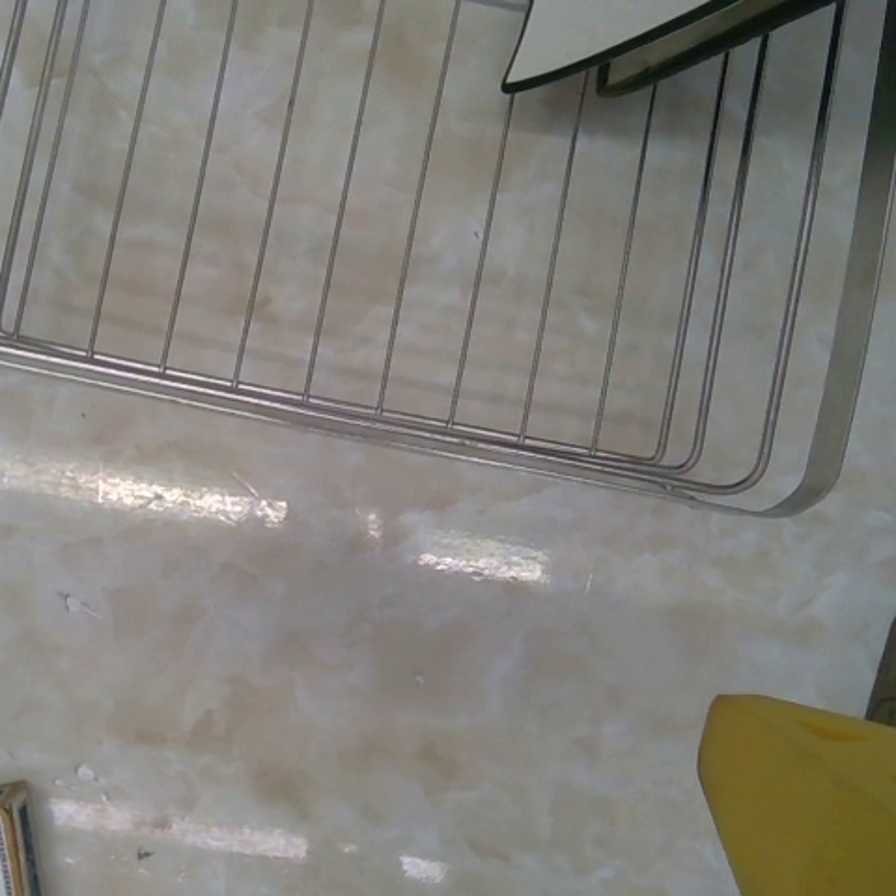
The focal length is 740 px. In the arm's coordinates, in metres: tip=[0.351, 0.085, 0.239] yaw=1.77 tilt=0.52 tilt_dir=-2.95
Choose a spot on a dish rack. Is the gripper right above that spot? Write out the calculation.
Dish rack: at (275, 210)
Where the gripper would land: (338, 572)
Gap right in the picture ~ -0.028 m
Gap up in the picture ~ 0.161 m
Picture right, in the arm's axes = (cos(yaw), sin(yaw)) = (cos(1.77), sin(1.77)) = (-0.198, 0.980)
Picture up, in the arm's axes = (-sin(yaw), cos(yaw)) = (-0.980, -0.198)
Move = gap right * picture right + gap up * picture up = -0.028 * (-0.198, 0.980) + 0.161 * (-0.980, -0.198) = (-0.152, -0.059) m
Goal = tip + move = (0.351, 0.085) + (-0.152, -0.059) = (0.199, 0.026) m
Distance to move = sqrt((-0.152)**2 + (-0.059)**2) = 0.163 m
Lined up (within 0.02 m)? 0.163 >= 0.02, so no
